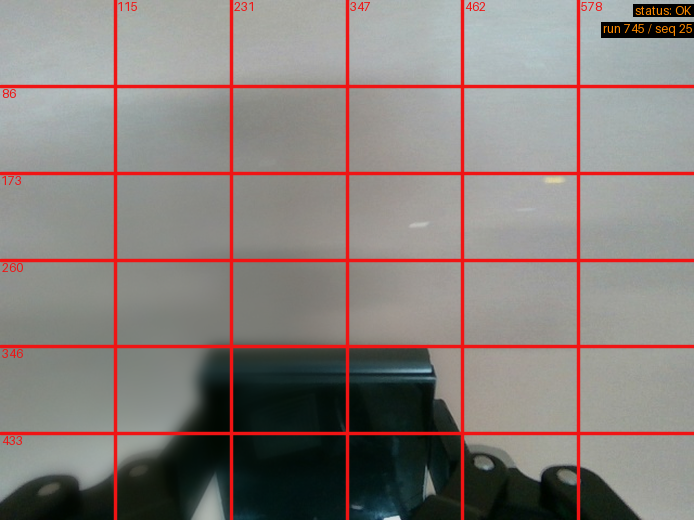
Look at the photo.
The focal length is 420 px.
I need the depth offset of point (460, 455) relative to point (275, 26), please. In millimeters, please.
Approximately -109 mm
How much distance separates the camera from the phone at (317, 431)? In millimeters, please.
Approximately 136 mm
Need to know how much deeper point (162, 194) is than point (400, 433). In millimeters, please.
Approximately 134 mm
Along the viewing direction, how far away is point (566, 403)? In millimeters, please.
Approximately 310 mm
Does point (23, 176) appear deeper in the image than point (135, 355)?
Nope
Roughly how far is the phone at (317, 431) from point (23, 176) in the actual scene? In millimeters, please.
Approximately 269 mm
